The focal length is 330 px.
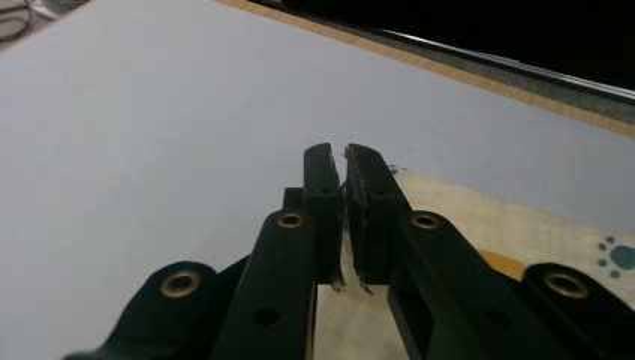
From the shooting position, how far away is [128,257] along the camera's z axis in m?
0.141

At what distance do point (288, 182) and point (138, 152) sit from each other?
0.269ft

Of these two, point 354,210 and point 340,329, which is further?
point 340,329

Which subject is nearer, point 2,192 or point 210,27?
point 2,192

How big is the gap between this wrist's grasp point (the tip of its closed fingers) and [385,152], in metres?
0.076

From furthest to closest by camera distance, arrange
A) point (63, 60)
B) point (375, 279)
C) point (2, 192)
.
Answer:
point (63, 60) > point (2, 192) > point (375, 279)

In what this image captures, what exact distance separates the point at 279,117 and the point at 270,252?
0.434ft

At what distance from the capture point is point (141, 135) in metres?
0.178

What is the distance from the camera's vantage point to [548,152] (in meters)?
0.180

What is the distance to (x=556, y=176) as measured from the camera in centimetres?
17.1

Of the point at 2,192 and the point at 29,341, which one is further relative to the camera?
the point at 2,192

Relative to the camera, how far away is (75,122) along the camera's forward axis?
0.595ft

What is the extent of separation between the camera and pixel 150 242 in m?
0.145

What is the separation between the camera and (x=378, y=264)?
0.085 meters

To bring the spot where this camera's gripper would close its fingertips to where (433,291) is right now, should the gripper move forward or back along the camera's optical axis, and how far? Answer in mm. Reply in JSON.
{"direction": "back", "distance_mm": 49}

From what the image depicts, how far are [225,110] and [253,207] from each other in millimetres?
68

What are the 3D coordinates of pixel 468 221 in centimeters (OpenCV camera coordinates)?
(7.2, 2.0, 15.5)

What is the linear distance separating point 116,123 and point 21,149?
47 millimetres

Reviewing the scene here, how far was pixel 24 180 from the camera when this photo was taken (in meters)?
0.160

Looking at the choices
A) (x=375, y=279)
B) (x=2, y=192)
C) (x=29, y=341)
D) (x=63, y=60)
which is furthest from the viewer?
(x=63, y=60)

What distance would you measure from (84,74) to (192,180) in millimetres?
113

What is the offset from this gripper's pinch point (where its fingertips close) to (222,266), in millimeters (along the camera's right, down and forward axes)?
(-46, 42, 32)

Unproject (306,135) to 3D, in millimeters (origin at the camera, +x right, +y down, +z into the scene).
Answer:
(-6, -25, 181)

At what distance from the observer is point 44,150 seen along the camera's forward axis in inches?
6.71

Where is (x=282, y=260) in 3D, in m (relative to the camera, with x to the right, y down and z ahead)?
(-0.007, 0.016, 0.064)

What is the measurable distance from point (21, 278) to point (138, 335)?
0.130 metres

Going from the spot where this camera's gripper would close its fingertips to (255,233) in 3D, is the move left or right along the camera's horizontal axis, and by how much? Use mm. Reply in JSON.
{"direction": "left", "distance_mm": 33}
